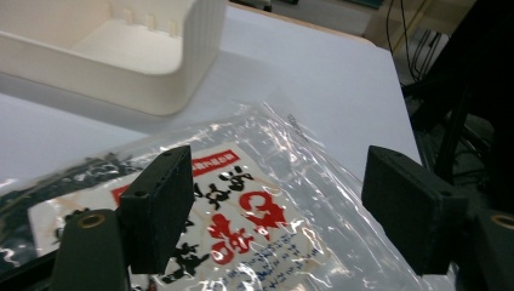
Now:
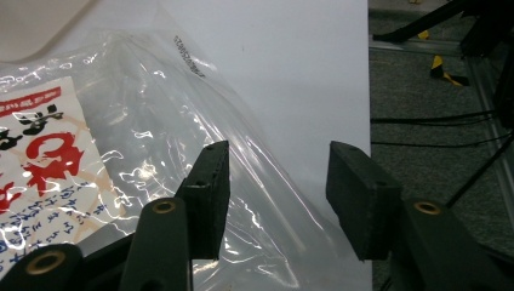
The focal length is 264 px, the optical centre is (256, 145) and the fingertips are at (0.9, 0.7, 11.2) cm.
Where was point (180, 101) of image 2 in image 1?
[320, 170]
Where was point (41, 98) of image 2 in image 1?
[224, 159]
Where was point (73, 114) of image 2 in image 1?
[260, 176]
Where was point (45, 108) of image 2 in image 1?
[232, 168]
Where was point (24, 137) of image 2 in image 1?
[233, 192]
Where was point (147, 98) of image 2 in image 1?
[299, 167]
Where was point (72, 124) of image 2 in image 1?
[264, 185]
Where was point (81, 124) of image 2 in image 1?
[272, 185]
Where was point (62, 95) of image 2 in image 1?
[240, 158]
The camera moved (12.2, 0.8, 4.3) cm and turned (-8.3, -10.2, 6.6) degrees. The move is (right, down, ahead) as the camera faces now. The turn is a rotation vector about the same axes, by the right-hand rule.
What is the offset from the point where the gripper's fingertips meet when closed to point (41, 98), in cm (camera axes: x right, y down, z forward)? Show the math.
In image 1: (224, 159)
Lens distortion: small
Without the rotation = (224, 159) rotated by (8.3, 10.2, -6.6) degrees = (271, 122)
Parallax in x = 271 - 41 = 230 px
Pixels from centre = 271 - 256 = 15 px
Depth = (focal length * move right - pixels from centre * move ahead) / parallax = (264 * 12.2 - 15 * 4.3) / 230 = (3220.8 - 64.5) / 230 = 3156.3 / 230 = 13.7 cm
Right of the camera = (x - centre x) * depth / focal length = (41 - 256) * 13.7 / 264 = -11.2 cm
Down from the camera = (y - centre y) * depth / focal length = (98 - 145) * 13.7 / 264 = -2.4 cm
Offset = (right, down, depth) - fingertips = (-11.2, -2.4, 13.7) - (0.9, 0.7, 11.2) = (-12.1, -3.1, 2.5) cm
Would the fingertips close on that exact spot? no
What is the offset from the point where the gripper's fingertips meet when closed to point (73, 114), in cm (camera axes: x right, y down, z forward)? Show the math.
In image 1: (260, 176)
Lens distortion: small
Without the rotation = (260, 176) rotated by (8.3, 10.2, -6.6) degrees = (309, 134)
Parallax in x = 309 - 73 = 236 px
Pixels from centre = 309 - 256 = 53 px
Depth = (focal length * move right - pixels from centre * move ahead) / parallax = (264 * 12.2 - 53 * 4.3) / 236 = (3220.8 - 227.9) / 236 = 2992.9 / 236 = 12.7 cm
Right of the camera = (x - centre x) * depth / focal length = (73 - 256) * 12.7 / 264 = -8.8 cm
Down from the camera = (y - centre y) * depth / focal length = (114 - 145) * 12.7 / 264 = -1.5 cm
Offset = (right, down, depth) - fingertips = (-8.8, -1.5, 12.7) - (0.9, 0.7, 11.2) = (-9.7, -2.2, 1.5) cm
Would the fingertips close on that exact spot? no
